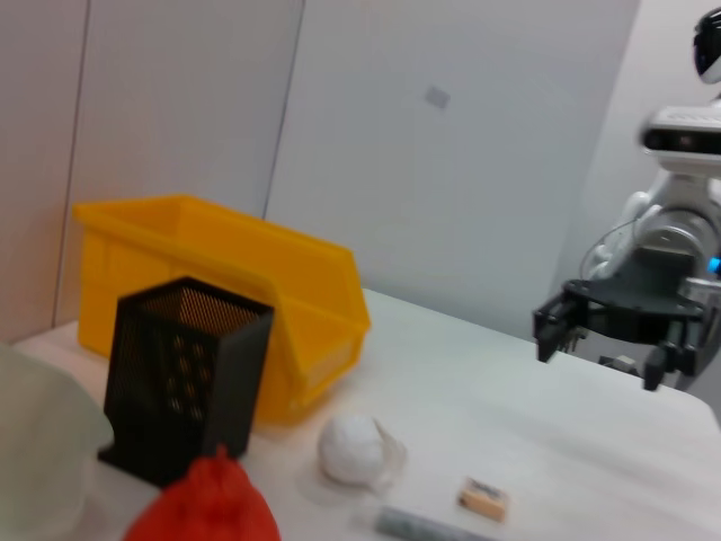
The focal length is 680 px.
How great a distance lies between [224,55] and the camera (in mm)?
728

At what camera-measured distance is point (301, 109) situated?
90.7cm

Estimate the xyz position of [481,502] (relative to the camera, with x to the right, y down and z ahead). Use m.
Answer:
(0.088, 0.157, 0.474)

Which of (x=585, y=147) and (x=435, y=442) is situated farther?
(x=585, y=147)

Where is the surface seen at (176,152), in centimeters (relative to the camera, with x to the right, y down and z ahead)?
(-17.8, -12.2, 69.4)

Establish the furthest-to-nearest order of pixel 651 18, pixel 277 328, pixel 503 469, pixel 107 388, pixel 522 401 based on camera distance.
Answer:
pixel 651 18
pixel 522 401
pixel 503 469
pixel 277 328
pixel 107 388

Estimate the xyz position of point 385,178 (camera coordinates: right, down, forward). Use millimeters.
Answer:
(43, -125, 903)

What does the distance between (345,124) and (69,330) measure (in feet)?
1.488

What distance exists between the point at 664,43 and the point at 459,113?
5.533 feet

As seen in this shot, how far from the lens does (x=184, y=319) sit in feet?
1.551

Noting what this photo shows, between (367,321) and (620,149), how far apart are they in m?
1.986

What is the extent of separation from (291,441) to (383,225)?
0.456m

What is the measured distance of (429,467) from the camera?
520 millimetres

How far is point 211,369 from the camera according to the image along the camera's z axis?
39.5 centimetres

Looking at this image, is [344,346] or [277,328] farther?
[344,346]

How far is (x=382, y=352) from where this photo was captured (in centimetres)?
71.4

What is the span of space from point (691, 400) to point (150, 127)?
2.143 ft

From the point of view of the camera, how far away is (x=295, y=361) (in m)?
0.479

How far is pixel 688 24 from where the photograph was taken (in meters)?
2.181

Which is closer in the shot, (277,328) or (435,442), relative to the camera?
(277,328)

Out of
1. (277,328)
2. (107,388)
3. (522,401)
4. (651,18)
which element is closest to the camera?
(107,388)

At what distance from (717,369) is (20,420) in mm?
1952

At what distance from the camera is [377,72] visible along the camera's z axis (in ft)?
2.867
